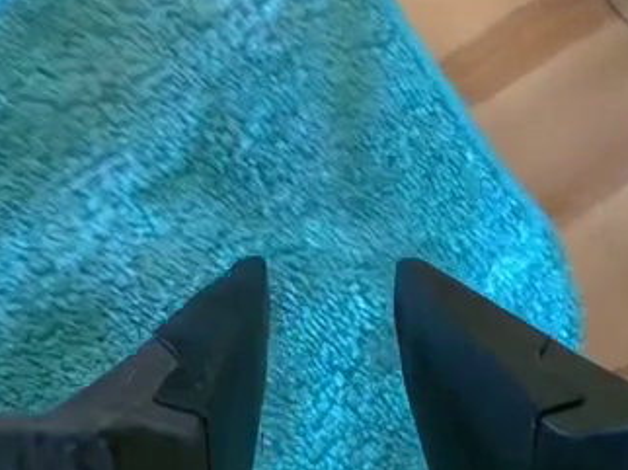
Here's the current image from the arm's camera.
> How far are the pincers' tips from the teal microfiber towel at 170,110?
0.071 metres.
